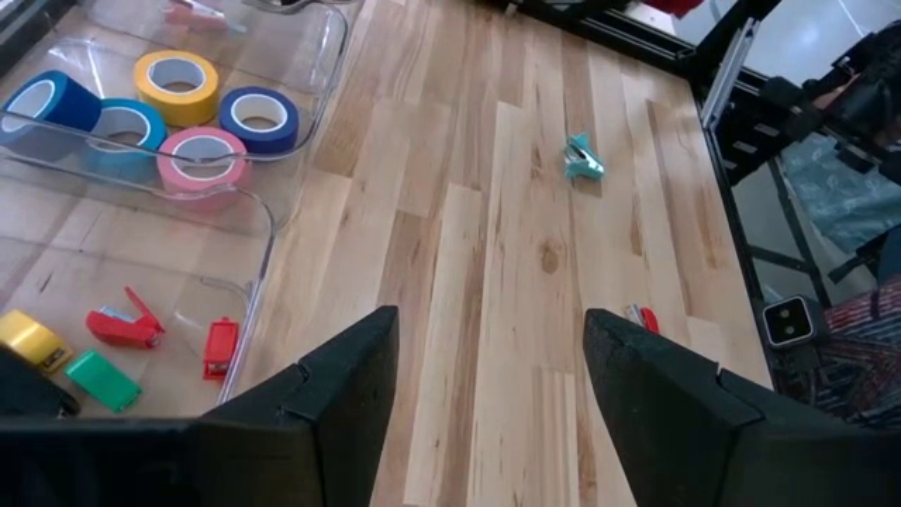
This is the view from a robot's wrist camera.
Q1. Is the tape too far for the gripper's fingertips, given they can travel 850 mm at most? Write 1 for yes and 0 for no.
A1. 0

Q2. Alignment check: must the yellow roll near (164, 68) move left or right in the picture to be in line with the fixed gripper?
A2. Right

Q3. Which vertical direction, in this photo, should the gripper move to close the distance between itself and the yellow roll?
A3. Up

